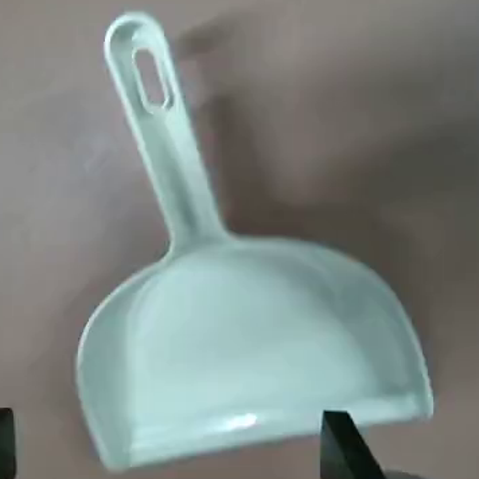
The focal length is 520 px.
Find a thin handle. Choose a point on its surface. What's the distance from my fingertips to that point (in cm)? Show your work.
Where the fingertips would meet: at (171, 417), depth: about 15.6 cm
Thin handle: at (162, 127), depth: about 31.7 cm
Ahead = object depth - fingertip depth = 31.7 - 15.6 = 16.1 cm
Right of the fingertips: about -1.4 cm
Down from the fingertips: about -12.4 cm
Total distance = sqrt(ahead^2 + right^2 + down^2) = sqrt(16.1^2 + (-1.4)^2 + (-12.4)^2) = 20.4 cm
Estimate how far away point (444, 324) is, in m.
0.363
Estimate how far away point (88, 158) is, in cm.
36.4
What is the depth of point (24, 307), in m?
0.396
